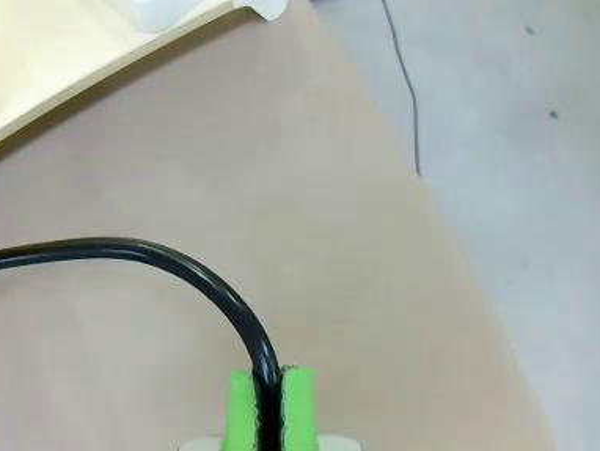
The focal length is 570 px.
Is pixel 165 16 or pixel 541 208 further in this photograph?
pixel 541 208

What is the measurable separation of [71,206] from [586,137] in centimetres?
141.1

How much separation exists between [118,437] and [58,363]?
0.06 meters

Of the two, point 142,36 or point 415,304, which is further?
point 415,304

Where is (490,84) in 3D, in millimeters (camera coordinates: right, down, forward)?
(493, -364, 1387)

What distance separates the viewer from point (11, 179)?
0.36 meters

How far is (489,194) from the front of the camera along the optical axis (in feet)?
4.42

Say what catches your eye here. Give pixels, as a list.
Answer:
- cable [68, 253]

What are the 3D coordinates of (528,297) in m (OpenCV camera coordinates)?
(0.563, 0.172, 1.322)

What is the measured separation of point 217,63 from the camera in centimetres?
38.7

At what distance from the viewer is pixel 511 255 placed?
1332 mm

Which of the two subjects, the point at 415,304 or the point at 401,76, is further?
the point at 401,76

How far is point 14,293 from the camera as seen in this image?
350mm

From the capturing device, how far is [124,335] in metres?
0.36

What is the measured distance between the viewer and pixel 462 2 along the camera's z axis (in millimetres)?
1411

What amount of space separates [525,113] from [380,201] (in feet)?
3.83

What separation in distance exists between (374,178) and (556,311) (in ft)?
3.73

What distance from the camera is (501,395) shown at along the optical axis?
0.38 metres
